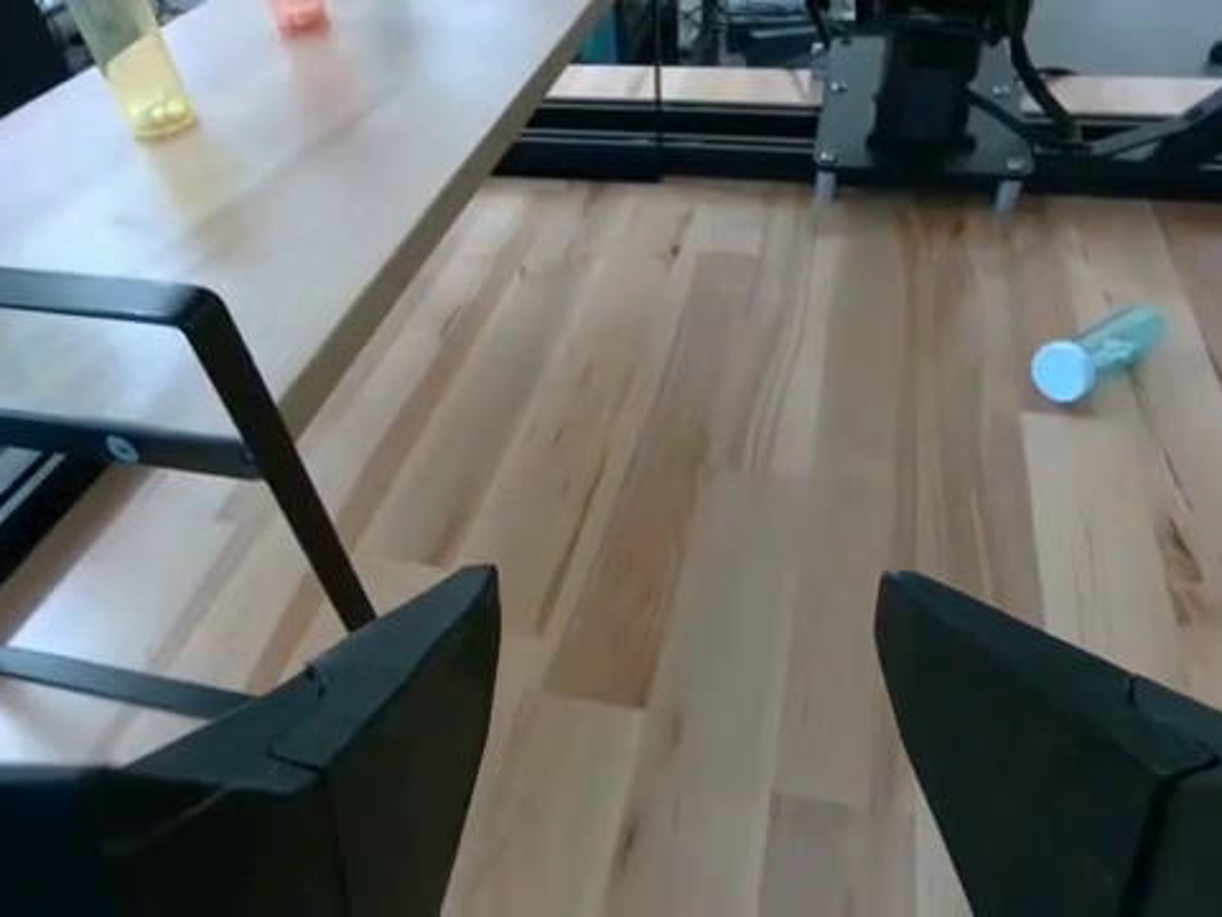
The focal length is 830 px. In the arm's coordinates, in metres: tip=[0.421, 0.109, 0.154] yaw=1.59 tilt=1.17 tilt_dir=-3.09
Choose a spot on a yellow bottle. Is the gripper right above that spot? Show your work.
Yellow bottle: pixel (123, 59)
Where the gripper would land: below the image
Offset right in the image: about -0.175 m
Offset up in the image: about 0.217 m
Image right, in the arm's axes = (cos(yaw), sin(yaw)) = (cos(1.59), sin(1.59)) = (-0.019, 1.000)
Image up, in the arm's axes = (-sin(yaw), cos(yaw)) = (-1.000, -0.019)
Move = offset right * image right + offset up * image up = -0.175 * (-0.019, 1.000) + 0.217 * (-1.000, -0.019) = (-0.214, -0.179) m
Goal = tip + move = (0.421, 0.109) + (-0.214, -0.179) = (0.207, -0.070) m
Distance to move = sqrt((-0.214)^2 + (-0.179)^2) = 0.279 m
Lined up (within 0.02 m)? 0.279 >= 0.02, so no
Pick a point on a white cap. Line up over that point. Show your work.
White cap: pixel (1062, 365)
Where the gripper would land: below the image
Offset right in the image: about 0.166 m
Offset up in the image: about 0.224 m
Image right, in the arm's axes = (cos(yaw), sin(yaw)) = (cos(1.59), sin(1.59)) = (-0.019, 1.000)
Image up, in the arm's axes = (-sin(yaw), cos(yaw)) = (-1.000, -0.019)
Move = offset right * image right + offset up * image up = 0.166 * (-0.019, 1.000) + 0.224 * (-1.000, -0.019) = (-0.227, 0.162) m
Goal = tip + move = (0.421, 0.109) + (-0.227, 0.162) = (0.194, 0.271) m
Distance to move = sqrt((-0.227)^2 + 0.162^2) = 0.279 m
Lined up to begin with (within 0.02 m)? 0.279 >= 0.02, so no
